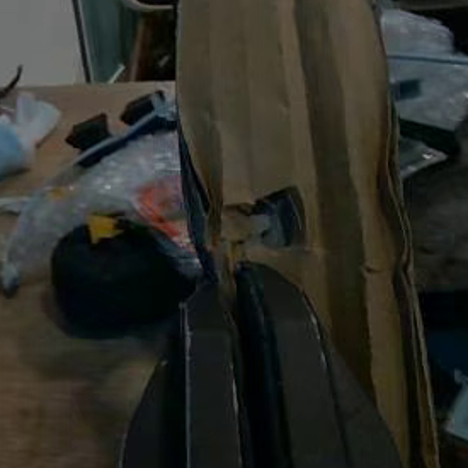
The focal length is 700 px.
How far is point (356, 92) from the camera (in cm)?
13.7
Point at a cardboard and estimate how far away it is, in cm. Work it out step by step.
Pixel: (286, 108)
Edge pixels: (208, 218), (401, 188)
Span in the image = √((401 − 208)² + (218 − 188)²) = 195 px
Actual span ≈ 3.8 cm
Depth = focal length × actual span ÷ span in the image = 700 × 3.8 ÷ 195 = 13.6 cm
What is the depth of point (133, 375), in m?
0.319
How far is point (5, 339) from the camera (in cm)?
35.4
